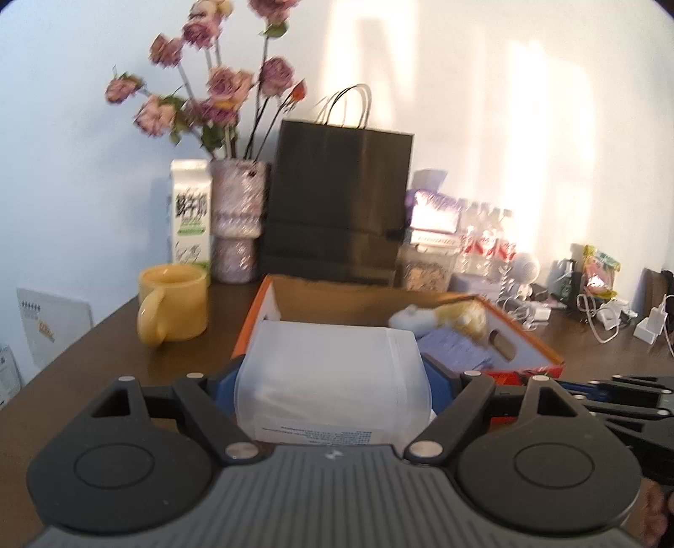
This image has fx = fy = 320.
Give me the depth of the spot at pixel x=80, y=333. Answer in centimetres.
73.3 cm
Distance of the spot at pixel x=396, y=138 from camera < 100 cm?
yes
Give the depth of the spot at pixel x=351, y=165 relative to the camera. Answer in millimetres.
553 mm
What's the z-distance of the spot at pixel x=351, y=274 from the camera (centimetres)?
60.2 cm
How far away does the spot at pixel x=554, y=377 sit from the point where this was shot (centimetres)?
26.0 cm
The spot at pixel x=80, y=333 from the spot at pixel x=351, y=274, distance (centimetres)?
85.3 cm
